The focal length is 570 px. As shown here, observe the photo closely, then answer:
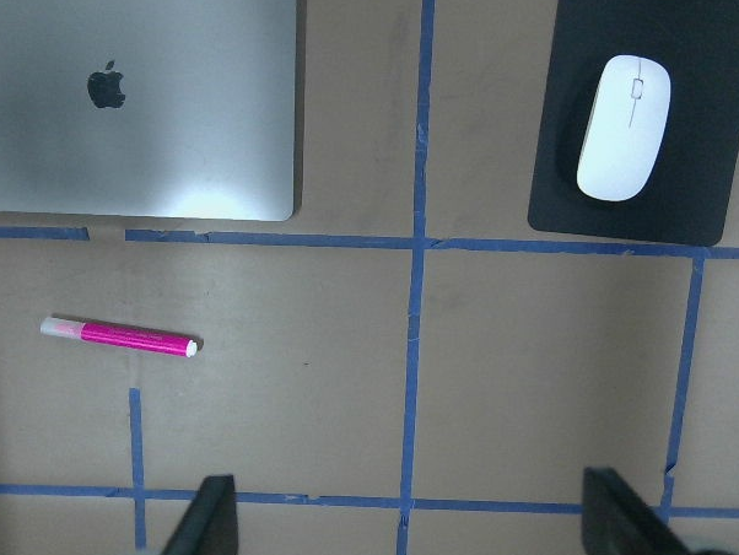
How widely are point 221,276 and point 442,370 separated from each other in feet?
0.688

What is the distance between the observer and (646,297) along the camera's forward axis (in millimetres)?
489

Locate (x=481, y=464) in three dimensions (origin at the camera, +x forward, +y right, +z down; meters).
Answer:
(0.517, 0.102, 0.171)

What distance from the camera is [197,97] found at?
45.6 cm

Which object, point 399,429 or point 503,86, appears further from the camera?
point 399,429

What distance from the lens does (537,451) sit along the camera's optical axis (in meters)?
0.514

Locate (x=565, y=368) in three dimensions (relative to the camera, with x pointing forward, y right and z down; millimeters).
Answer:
(501, 172, 81)

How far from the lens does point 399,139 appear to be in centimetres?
46.8

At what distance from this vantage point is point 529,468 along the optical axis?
51.7 cm

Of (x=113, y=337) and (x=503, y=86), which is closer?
(x=503, y=86)

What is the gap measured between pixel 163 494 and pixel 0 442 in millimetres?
157

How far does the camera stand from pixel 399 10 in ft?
1.479

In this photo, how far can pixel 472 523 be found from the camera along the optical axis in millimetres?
528

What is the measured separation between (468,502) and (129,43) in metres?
0.491

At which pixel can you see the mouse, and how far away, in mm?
[626, 127], 441 mm

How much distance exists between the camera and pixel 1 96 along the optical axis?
459mm

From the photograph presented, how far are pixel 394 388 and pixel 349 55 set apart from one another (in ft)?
0.935

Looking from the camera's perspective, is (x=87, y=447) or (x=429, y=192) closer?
(x=429, y=192)
